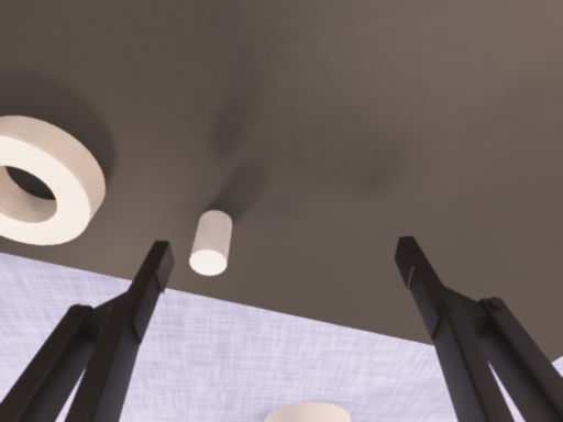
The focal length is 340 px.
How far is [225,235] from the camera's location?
177mm

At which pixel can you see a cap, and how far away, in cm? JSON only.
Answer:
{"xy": [211, 243], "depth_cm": 16.6}

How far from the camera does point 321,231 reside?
0.650ft

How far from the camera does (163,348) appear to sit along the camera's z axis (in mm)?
270

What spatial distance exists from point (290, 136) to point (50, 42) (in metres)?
0.104

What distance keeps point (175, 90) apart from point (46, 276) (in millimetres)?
155

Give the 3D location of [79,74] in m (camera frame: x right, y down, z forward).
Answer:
(-0.083, -0.057, 0.142)

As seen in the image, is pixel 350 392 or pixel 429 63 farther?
pixel 350 392

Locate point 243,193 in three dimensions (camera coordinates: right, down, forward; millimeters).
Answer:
(-20, -9, 181)

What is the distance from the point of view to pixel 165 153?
6.50 inches

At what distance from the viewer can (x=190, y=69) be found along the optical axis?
142 millimetres

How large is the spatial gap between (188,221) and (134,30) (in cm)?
9.6

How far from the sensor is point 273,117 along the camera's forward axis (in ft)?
0.510

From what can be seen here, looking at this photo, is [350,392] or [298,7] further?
[350,392]

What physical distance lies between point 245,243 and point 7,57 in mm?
136

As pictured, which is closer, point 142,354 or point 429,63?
point 429,63

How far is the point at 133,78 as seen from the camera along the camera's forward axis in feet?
0.471

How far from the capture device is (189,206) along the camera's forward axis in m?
0.185
